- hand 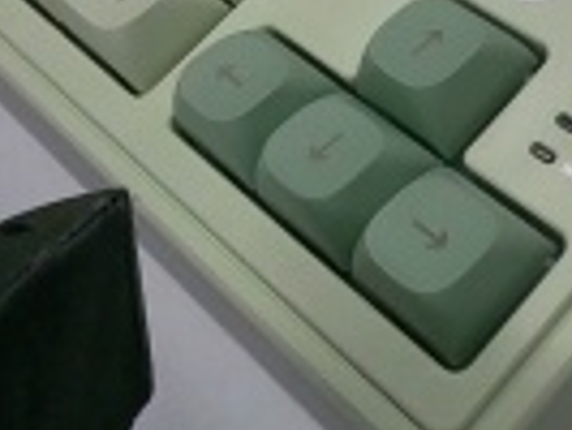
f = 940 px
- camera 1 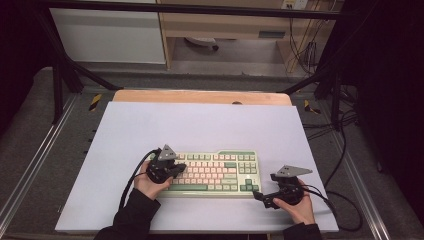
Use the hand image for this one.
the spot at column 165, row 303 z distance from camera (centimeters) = 14.9
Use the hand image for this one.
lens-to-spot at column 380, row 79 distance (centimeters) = 11.9
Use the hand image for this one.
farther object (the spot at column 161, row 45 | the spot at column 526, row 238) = spot at column 161, row 45
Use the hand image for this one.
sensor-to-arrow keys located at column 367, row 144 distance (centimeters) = 11.4
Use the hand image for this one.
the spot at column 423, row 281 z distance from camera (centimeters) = 10.3
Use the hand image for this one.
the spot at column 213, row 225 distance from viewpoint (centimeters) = 12.6
